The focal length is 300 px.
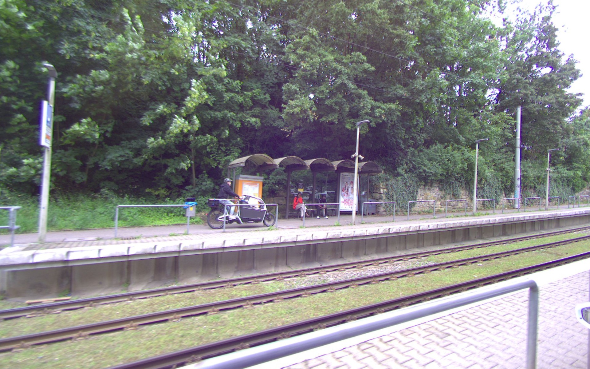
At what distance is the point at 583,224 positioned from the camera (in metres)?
20.5

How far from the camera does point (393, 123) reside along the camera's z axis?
640 inches

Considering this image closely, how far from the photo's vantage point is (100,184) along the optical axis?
13035 millimetres

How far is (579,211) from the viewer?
22030 mm

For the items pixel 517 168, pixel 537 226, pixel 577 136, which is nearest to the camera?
pixel 537 226

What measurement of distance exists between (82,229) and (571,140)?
3816 centimetres

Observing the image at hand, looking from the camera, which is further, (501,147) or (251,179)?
(501,147)

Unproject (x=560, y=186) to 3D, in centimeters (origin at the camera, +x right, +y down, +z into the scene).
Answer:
(2469, -1, 2843)

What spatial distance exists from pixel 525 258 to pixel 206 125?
1558cm

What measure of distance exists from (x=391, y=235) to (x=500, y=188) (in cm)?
1563

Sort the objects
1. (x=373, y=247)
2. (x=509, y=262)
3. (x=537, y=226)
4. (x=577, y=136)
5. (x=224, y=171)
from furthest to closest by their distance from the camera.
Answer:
(x=577, y=136)
(x=537, y=226)
(x=224, y=171)
(x=373, y=247)
(x=509, y=262)

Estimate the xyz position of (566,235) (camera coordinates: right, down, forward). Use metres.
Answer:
(14.57, 2.51, 16.39)

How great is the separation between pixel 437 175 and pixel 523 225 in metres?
6.02

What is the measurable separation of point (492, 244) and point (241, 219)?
37.0 feet

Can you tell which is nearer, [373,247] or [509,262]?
[509,262]

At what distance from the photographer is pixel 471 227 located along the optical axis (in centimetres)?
1624

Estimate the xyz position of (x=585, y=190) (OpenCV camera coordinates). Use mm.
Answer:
(30666, 426, 32170)

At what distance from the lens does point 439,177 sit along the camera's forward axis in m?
19.6

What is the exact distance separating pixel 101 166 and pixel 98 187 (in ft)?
4.67

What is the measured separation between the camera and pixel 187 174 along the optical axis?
15.7 m

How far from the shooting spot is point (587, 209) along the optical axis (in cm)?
2274

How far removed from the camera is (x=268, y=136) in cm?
1834
